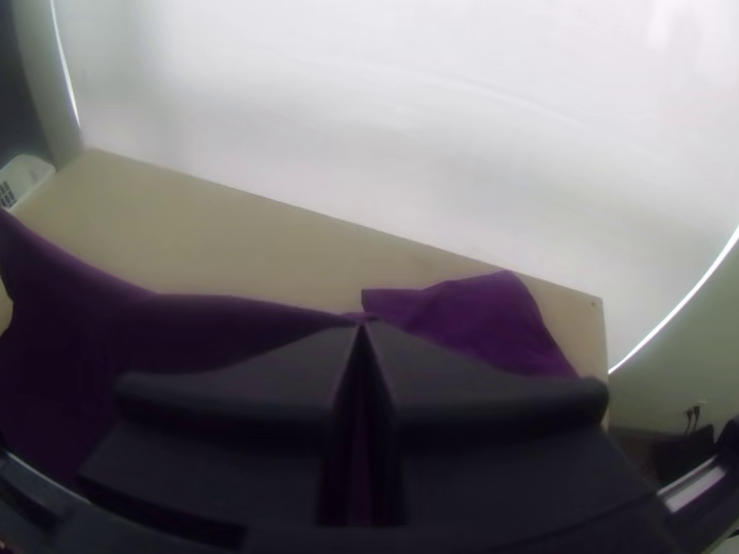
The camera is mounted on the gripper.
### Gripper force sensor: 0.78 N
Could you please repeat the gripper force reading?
0.78 N

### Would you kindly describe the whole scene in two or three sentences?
A dark gripper reaches in from the bottom of the view, over purple fabric lying on a pale tabletop. Behind the table is a large, bright white surface with light showing along its edges. A white item with slots is partly visible at the left, and dark cords or plugs can be seen at the lower right.

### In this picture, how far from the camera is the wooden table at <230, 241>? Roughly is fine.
0.51m

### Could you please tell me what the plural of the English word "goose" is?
The plural of "goose" is "geese".

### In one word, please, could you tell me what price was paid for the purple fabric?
Unknown

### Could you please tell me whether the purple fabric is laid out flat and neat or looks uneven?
It looks uneven.

